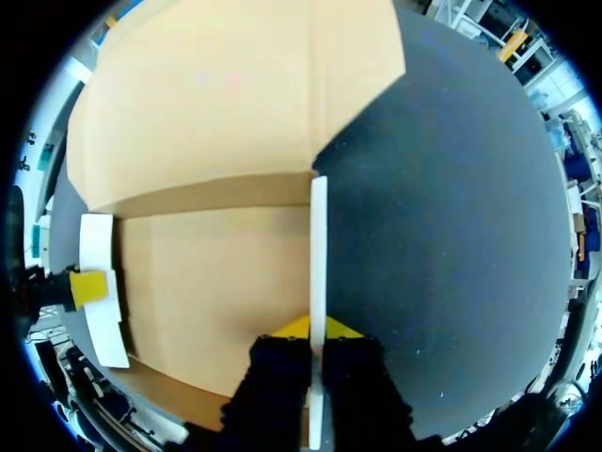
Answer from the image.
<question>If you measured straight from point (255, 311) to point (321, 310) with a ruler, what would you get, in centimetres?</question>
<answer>It's about 4.8 cm.</answer>
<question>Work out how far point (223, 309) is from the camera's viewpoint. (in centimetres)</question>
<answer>Close to 10.5 cm.</answer>
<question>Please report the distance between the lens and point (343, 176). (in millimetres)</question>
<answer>112 mm from the camera.</answer>
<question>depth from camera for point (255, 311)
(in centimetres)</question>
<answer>It's about 10.5 cm away.</answer>
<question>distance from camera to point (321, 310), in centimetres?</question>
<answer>Approximately 7.6 cm.</answer>
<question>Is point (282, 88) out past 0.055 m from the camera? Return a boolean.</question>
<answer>true</answer>
